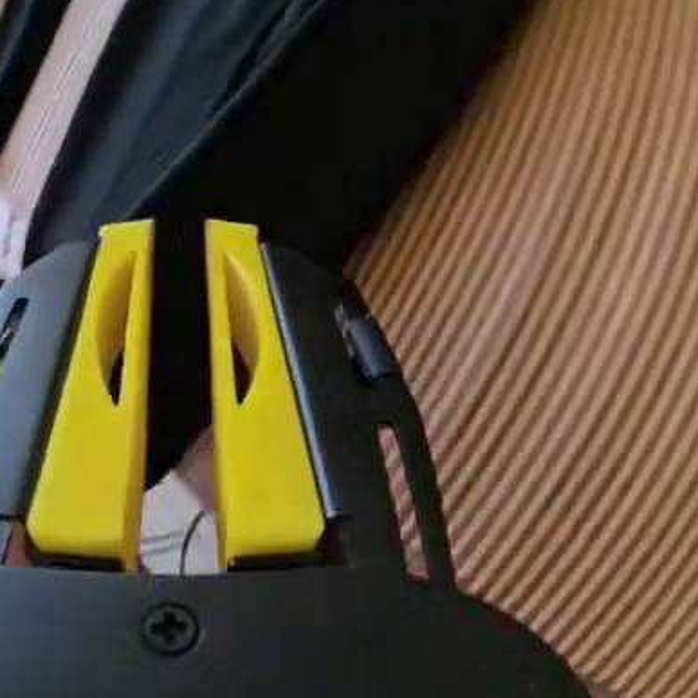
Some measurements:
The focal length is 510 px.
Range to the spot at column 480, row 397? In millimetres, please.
291 millimetres
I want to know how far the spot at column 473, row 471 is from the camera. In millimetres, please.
288 millimetres
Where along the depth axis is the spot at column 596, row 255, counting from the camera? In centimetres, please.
27.1 centimetres
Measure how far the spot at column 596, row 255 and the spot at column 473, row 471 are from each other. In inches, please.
5.2 inches
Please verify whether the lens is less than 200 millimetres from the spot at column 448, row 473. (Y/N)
N
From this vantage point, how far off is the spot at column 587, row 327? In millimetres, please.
271 millimetres
